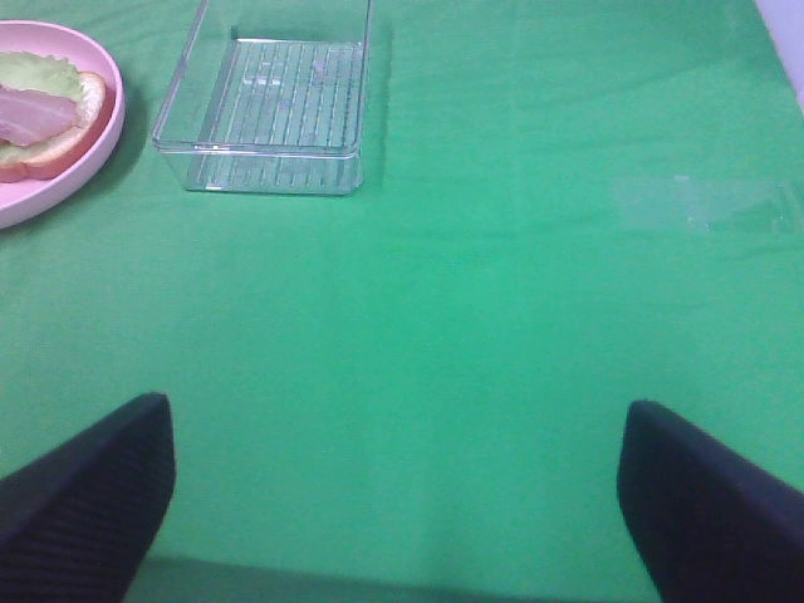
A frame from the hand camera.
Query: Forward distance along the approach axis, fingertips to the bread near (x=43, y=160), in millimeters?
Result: About 322 mm
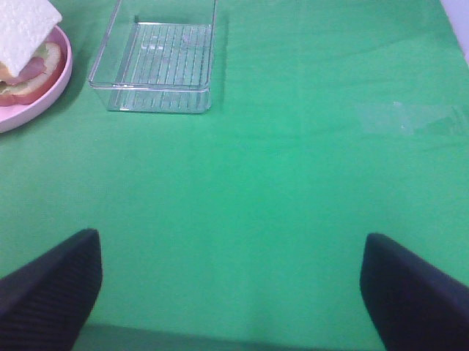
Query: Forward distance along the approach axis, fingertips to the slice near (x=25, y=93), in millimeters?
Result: About 322 mm
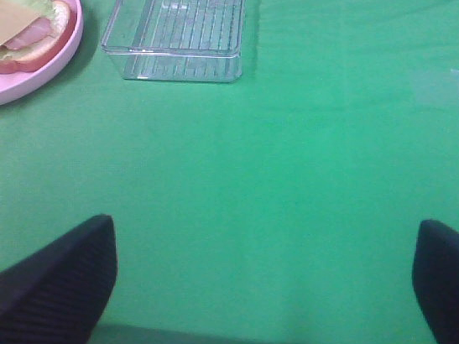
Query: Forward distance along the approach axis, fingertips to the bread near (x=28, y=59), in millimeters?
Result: About 322 mm
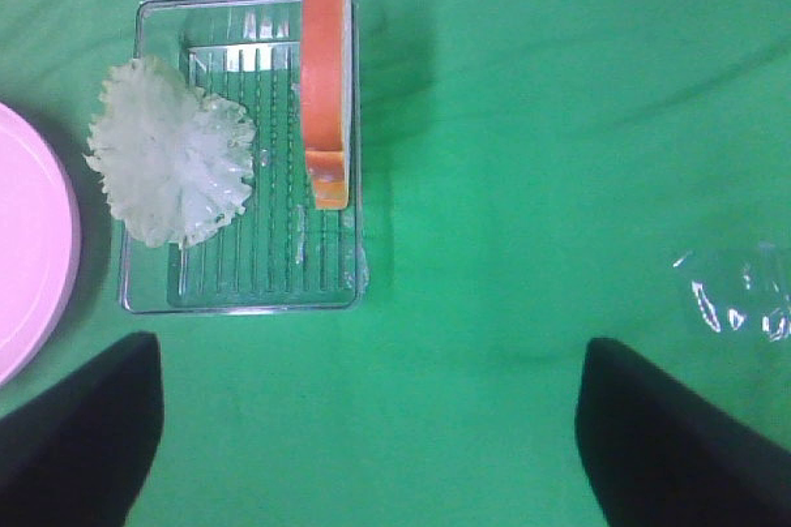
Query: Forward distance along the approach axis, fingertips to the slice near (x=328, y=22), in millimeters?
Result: About 196 mm
